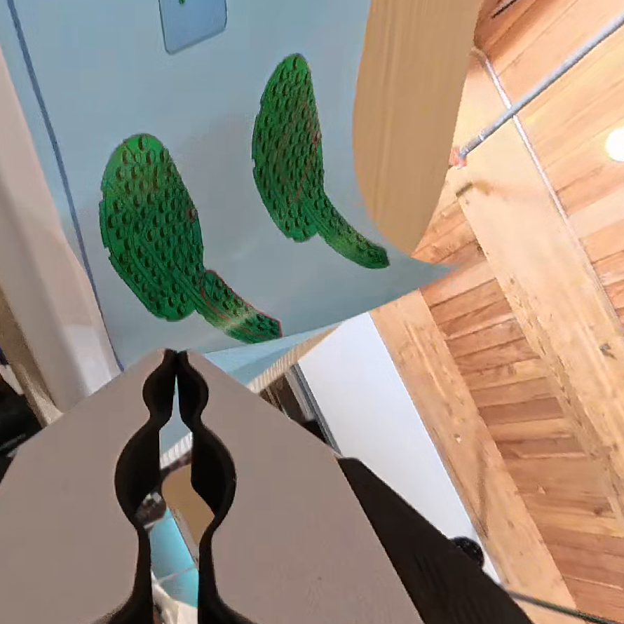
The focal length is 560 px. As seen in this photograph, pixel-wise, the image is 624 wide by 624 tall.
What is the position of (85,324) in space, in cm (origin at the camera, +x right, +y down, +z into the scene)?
(-5.9, 0.3, 14.0)

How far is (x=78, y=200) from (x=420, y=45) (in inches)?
6.40

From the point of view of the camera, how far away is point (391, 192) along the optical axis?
0.924 feet

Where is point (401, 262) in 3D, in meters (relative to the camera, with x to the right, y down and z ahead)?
(0.034, -0.019, 0.264)

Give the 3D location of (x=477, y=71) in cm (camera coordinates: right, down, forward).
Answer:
(74.2, -114.5, 328.8)

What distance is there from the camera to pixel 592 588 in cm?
398.2

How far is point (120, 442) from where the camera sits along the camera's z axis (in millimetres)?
92

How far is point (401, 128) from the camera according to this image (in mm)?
265

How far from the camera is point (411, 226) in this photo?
0.313 metres

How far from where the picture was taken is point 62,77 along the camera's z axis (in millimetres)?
123

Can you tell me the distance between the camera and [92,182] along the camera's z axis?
0.138m

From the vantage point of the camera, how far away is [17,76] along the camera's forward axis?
0.378ft

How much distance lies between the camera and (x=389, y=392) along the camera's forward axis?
4142 mm
